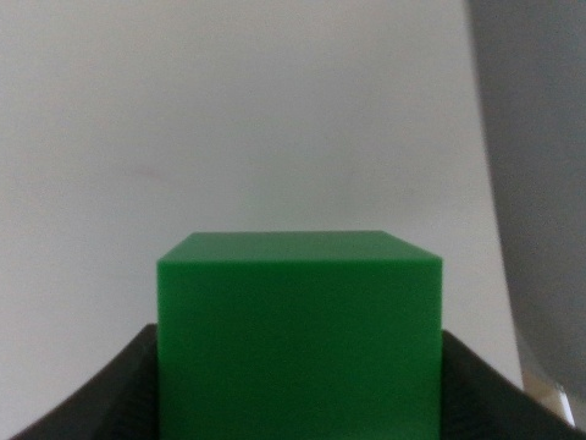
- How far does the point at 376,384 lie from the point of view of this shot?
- 9.8 cm
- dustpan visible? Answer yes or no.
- no
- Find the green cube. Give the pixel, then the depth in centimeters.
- 300,330, 9.6 cm
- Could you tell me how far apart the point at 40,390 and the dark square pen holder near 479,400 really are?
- not in view
